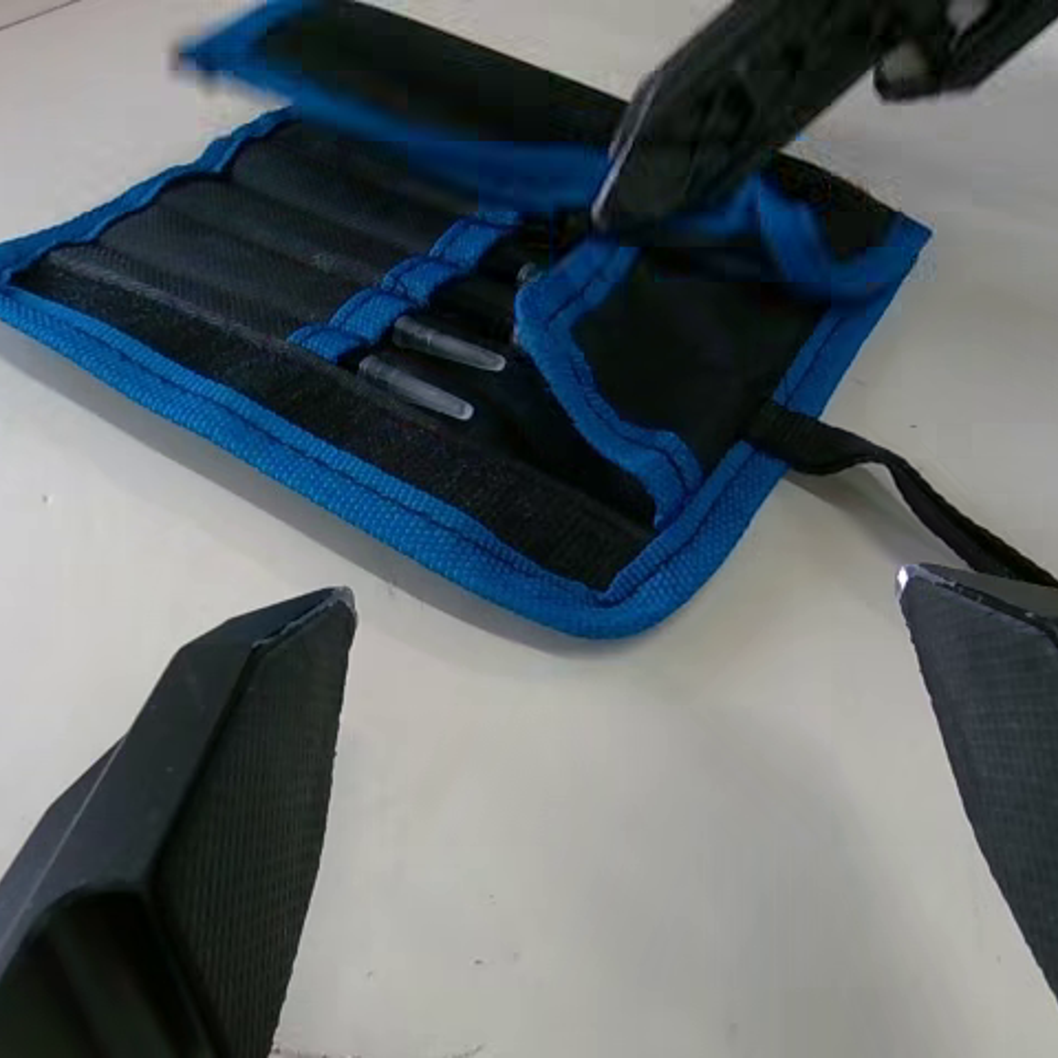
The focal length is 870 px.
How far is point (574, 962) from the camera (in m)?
0.113
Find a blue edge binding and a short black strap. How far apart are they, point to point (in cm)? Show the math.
Blue edge binding: pixel (704, 512), depth ≈ 15.5 cm
Short black strap: pixel (821, 450), depth ≈ 16.3 cm
Offset in the image plane ≈ 2.6 cm
Depth offset = 16.3 − 15.5 = 0.8 cm
Distance = √(offset in the image plane² + depth offset²) = √(2.6² + 0.8²) = 2.7 cm
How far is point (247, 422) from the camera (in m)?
0.161
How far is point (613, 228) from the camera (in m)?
0.181
